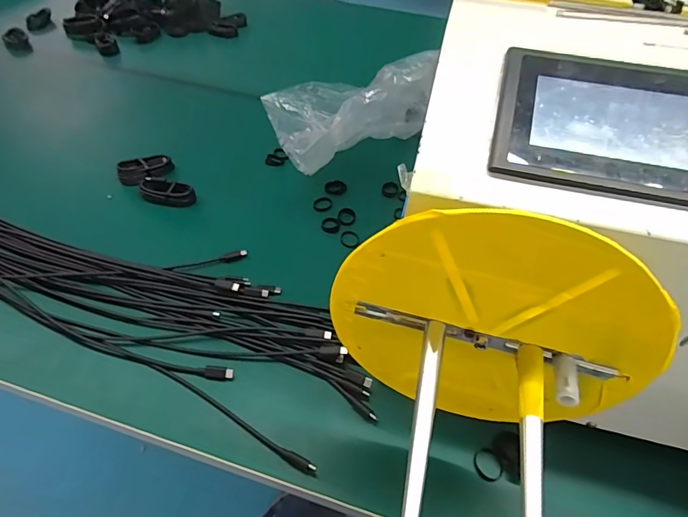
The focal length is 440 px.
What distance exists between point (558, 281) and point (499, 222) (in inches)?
2.03

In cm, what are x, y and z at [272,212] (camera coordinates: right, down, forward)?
(-10.2, -6.6, 63.0)

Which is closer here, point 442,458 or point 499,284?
point 499,284

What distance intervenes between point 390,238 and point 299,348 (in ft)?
0.770

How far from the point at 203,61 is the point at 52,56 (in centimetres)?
28.7

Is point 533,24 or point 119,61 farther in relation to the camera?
point 119,61

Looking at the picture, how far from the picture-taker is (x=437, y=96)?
302 millimetres

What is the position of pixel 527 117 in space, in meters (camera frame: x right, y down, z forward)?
(0.118, -0.090, 0.284)

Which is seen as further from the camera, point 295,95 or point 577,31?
point 295,95

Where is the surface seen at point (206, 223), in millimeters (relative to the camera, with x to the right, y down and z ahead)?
(-187, -48, 601)

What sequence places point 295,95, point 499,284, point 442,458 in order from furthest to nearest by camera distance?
point 295,95 → point 442,458 → point 499,284

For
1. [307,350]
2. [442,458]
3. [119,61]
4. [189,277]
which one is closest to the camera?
[442,458]

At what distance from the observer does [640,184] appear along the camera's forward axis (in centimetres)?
26.2

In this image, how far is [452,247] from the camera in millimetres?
239

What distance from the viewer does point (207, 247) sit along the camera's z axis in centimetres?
58.7

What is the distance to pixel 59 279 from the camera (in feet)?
1.582

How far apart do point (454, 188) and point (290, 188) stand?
0.409 m

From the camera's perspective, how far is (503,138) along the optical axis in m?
0.280

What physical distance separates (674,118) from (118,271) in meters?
0.520

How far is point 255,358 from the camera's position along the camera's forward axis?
1.455ft

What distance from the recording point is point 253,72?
0.991 metres

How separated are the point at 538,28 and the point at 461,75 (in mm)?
74

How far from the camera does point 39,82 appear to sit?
0.811m
